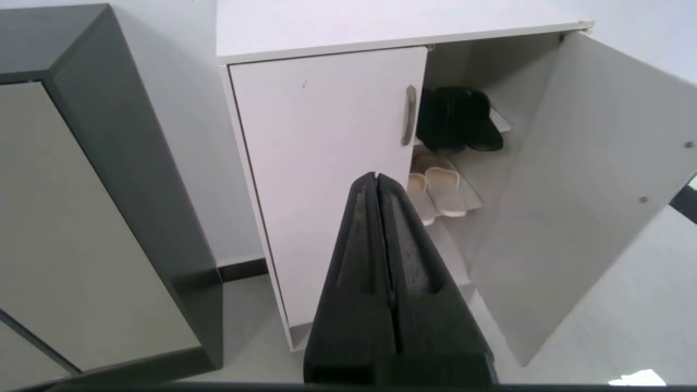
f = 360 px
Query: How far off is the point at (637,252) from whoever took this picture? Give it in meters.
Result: 1.159 meters from the camera.
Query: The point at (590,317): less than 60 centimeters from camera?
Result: no
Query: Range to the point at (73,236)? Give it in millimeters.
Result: That's 517 millimeters.
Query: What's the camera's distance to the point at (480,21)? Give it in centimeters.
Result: Close to 48.9 centimeters.
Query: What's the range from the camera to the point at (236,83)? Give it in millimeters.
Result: Close to 429 millimeters.
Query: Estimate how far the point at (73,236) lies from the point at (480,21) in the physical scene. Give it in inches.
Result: Just about 25.9 inches.
